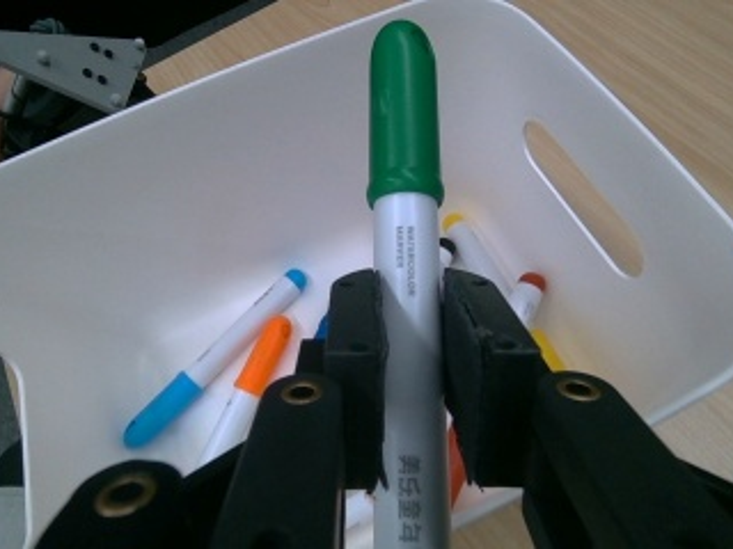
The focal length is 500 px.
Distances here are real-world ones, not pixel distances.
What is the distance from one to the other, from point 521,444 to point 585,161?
14.9 centimetres

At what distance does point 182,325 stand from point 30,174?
128 mm

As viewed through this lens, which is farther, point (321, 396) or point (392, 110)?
point (392, 110)

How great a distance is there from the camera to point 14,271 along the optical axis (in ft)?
0.733

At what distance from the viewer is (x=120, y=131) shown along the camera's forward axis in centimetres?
20.5

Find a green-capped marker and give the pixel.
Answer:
[406,229]

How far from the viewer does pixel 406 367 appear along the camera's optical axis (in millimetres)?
96

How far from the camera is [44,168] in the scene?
7.98 inches

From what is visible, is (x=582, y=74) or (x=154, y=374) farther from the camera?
(x=154, y=374)

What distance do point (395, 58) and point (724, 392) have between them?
0.251 meters

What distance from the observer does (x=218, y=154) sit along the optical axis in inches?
9.22

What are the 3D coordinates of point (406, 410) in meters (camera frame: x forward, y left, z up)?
(0.094, -0.008, -0.026)

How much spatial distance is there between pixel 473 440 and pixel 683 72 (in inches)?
15.52

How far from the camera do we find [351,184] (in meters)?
0.286

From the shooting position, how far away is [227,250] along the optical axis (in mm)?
287

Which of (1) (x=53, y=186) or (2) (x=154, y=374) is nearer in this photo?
(1) (x=53, y=186)

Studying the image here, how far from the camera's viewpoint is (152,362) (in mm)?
298

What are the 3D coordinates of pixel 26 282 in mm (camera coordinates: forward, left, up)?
(230, 159, -4)
